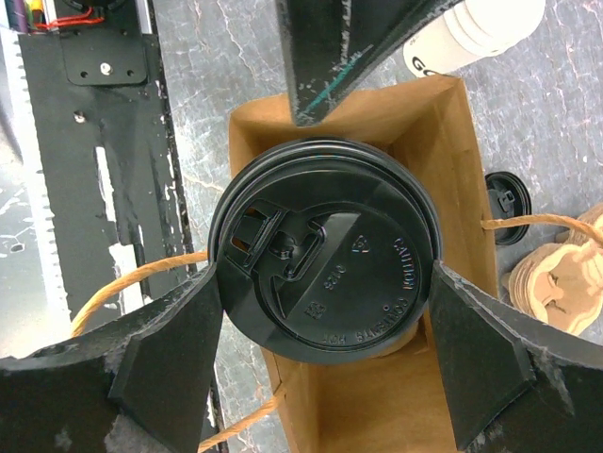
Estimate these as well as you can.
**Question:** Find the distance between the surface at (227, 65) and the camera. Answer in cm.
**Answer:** 44.1

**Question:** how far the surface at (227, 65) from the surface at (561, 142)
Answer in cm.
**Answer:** 46.2

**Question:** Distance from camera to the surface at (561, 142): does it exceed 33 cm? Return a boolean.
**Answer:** true

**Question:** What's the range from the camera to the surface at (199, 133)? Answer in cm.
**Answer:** 43.4

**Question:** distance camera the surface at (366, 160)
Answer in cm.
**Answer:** 13.6

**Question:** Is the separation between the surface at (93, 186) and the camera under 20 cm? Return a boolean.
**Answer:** false

